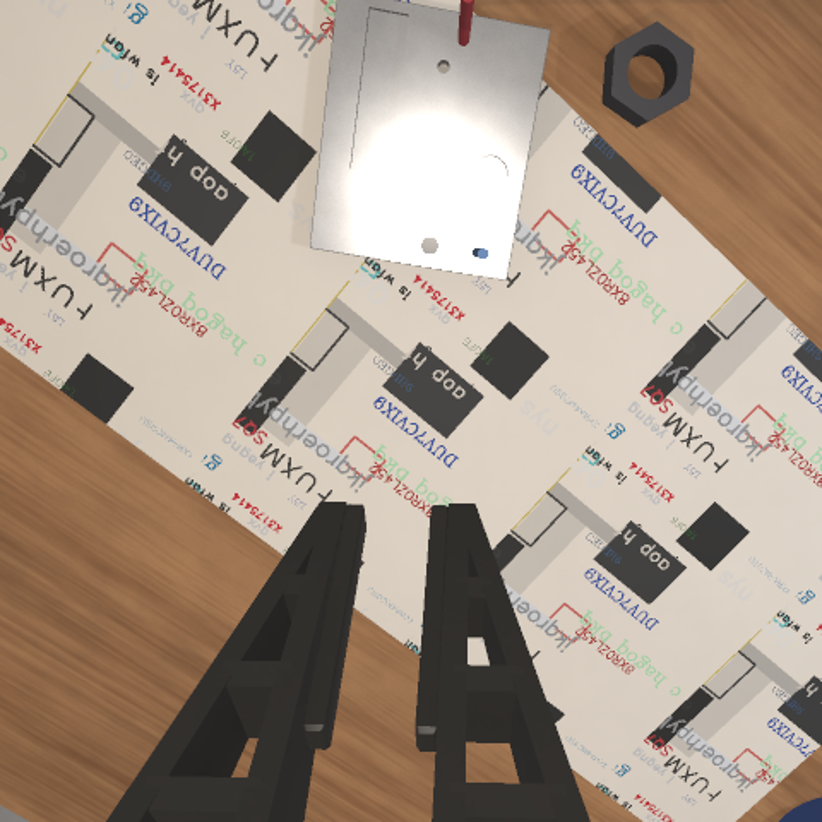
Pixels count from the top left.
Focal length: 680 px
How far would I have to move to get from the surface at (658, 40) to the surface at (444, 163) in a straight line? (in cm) 12
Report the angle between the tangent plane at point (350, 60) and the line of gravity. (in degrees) 90
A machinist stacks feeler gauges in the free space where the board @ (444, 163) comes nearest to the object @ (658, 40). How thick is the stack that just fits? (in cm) 3
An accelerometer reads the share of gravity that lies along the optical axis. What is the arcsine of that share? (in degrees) 76
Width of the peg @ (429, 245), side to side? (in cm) 1
